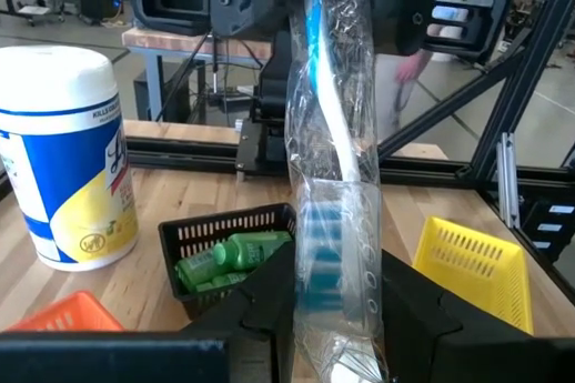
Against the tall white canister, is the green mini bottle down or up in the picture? Down.
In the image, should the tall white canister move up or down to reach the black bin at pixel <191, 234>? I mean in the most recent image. Down.
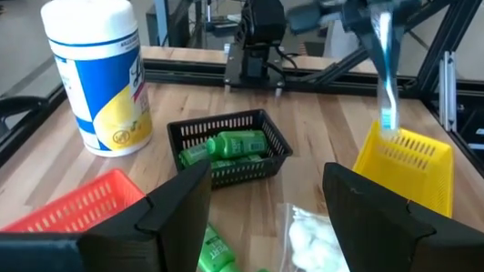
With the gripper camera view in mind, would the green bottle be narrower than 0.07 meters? Yes.
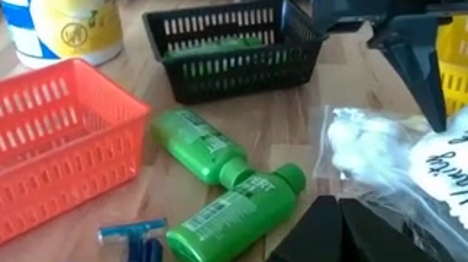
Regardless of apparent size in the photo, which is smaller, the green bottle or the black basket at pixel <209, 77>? The green bottle.
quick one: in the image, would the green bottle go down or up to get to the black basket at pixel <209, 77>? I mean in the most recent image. Up.
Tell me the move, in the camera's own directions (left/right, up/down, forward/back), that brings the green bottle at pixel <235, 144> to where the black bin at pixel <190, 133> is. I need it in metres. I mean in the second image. Left 0.068 meters, up 0.015 meters and forward 0.031 meters.
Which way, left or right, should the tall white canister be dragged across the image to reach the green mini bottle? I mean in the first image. Right.
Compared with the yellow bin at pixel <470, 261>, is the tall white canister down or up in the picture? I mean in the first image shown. Up.
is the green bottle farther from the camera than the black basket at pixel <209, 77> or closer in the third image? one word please Closer.
